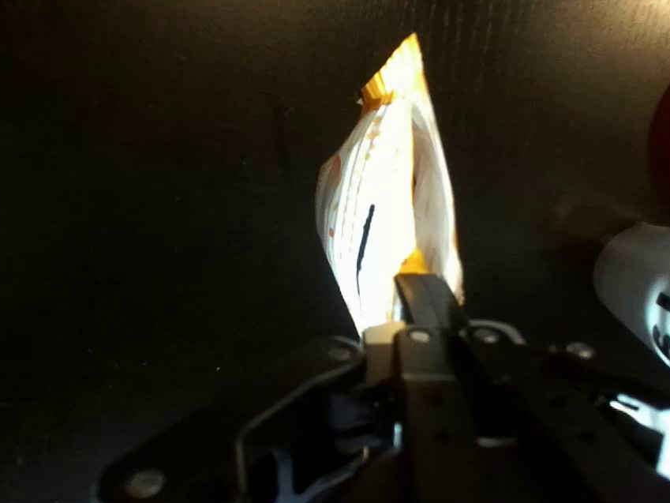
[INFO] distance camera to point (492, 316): 37.4 cm.
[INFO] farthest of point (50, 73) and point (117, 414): Point (117, 414).
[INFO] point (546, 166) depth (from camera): 35.1 cm.
